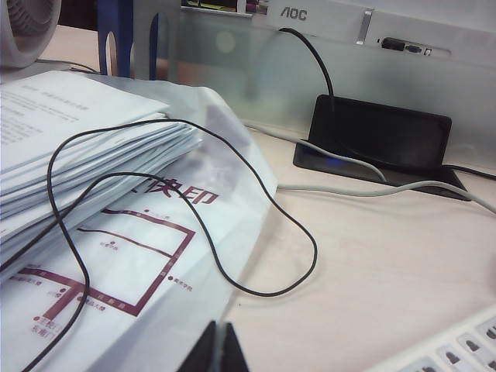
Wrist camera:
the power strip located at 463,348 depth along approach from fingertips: 3.8 inches
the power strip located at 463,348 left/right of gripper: right
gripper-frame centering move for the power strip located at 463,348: right by 6.0 inches, down by 5.3 inches
